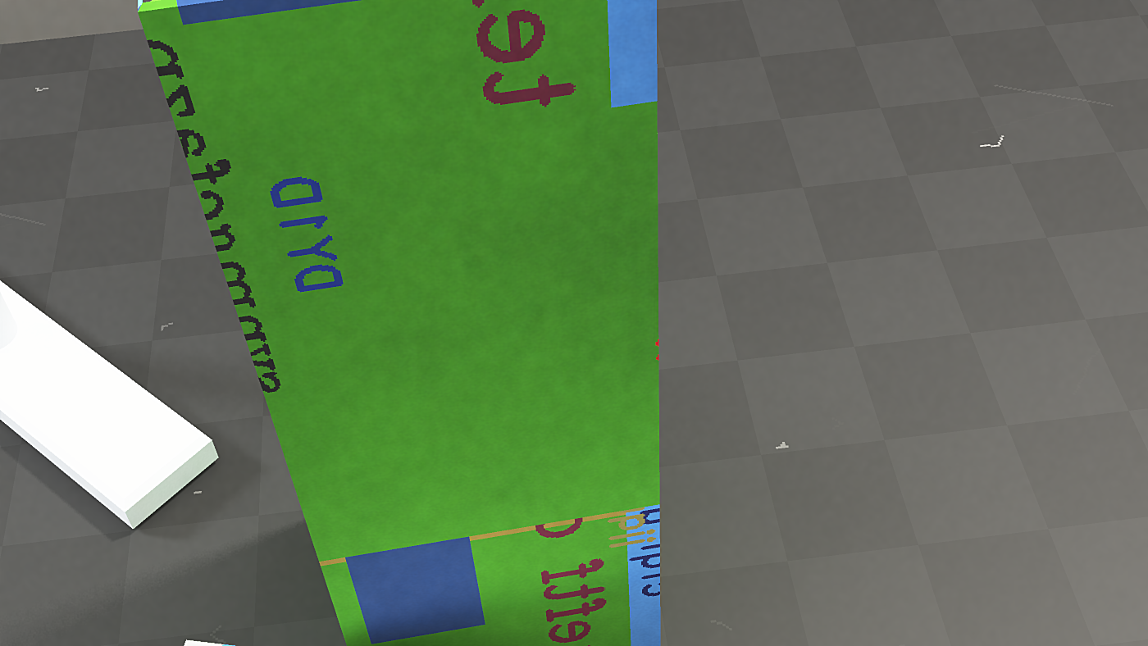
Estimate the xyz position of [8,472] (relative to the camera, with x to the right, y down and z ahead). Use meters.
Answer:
(-0.158, 0.042, 0.402)

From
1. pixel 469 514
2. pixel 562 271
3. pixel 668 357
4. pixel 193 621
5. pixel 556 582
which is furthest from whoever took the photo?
pixel 668 357

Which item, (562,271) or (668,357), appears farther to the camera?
(668,357)

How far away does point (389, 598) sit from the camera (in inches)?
12.22

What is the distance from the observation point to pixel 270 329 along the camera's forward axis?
0.244 meters

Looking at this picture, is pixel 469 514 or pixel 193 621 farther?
pixel 193 621

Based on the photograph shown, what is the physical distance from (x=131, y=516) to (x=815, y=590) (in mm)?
180

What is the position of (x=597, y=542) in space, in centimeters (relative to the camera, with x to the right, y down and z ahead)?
(0.5, 4.7, 30.8)

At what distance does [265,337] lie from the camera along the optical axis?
0.803 ft

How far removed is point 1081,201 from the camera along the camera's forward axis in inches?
17.87

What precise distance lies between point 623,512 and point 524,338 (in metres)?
0.061

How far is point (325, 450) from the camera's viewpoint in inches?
10.62

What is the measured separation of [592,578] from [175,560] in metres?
0.126

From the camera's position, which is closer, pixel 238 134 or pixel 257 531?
pixel 238 134

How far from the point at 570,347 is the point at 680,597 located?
12.7 cm

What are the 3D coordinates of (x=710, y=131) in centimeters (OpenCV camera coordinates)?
(4.6, -6.4, 48.4)

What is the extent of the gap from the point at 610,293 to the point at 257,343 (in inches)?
2.40

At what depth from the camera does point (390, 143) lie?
0.717 ft

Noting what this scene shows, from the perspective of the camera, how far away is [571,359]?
0.861ft

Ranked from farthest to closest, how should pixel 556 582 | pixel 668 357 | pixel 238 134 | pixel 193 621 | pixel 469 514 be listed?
pixel 668 357, pixel 193 621, pixel 556 582, pixel 469 514, pixel 238 134

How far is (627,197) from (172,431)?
20.5cm

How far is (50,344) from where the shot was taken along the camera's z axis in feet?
1.370

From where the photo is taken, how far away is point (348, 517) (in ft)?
0.940
